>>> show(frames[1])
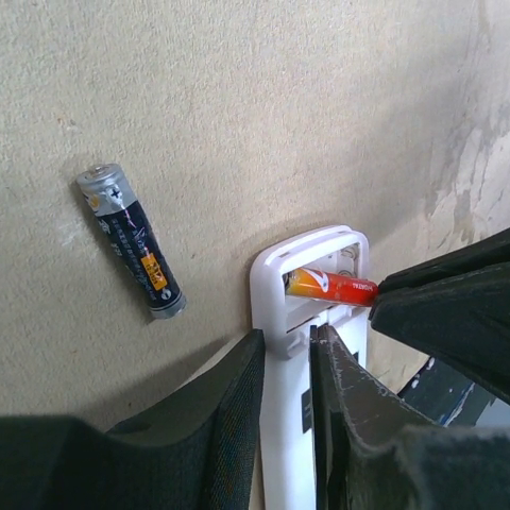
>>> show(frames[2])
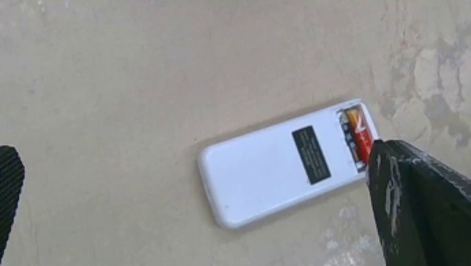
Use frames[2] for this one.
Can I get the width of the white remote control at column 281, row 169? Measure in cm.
5.3
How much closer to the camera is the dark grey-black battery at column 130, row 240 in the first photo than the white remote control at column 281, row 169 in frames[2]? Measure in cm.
27.5
